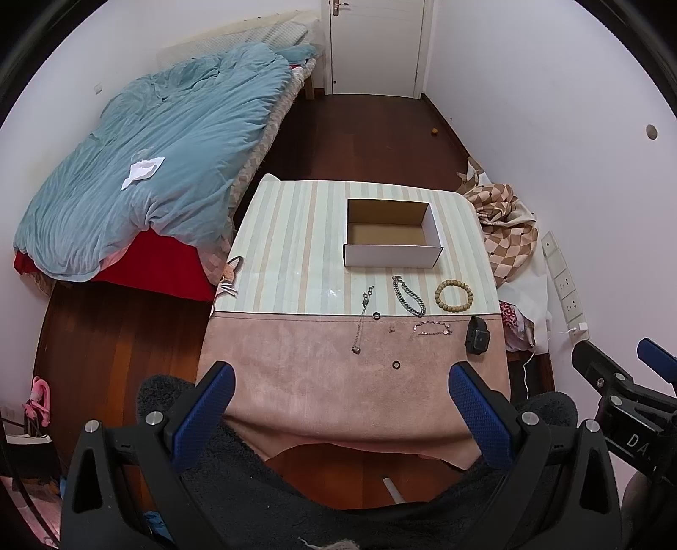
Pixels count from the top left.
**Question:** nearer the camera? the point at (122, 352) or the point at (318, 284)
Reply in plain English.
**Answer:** Looking at the point at (122, 352) and the point at (318, 284), the camera sits closer to the point at (318, 284).

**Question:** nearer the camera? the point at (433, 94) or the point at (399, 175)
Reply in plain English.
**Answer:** Looking at the point at (433, 94) and the point at (399, 175), the camera sits closer to the point at (399, 175).

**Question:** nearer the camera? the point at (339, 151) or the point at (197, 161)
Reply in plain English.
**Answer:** Looking at the point at (339, 151) and the point at (197, 161), the camera sits closer to the point at (197, 161).

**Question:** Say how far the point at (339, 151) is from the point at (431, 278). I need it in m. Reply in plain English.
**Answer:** Taking depth into account, the point at (339, 151) and the point at (431, 278) are 1.285 metres apart.

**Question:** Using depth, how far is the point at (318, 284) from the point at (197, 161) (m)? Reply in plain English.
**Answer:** The point at (318, 284) and the point at (197, 161) are 0.413 metres apart.

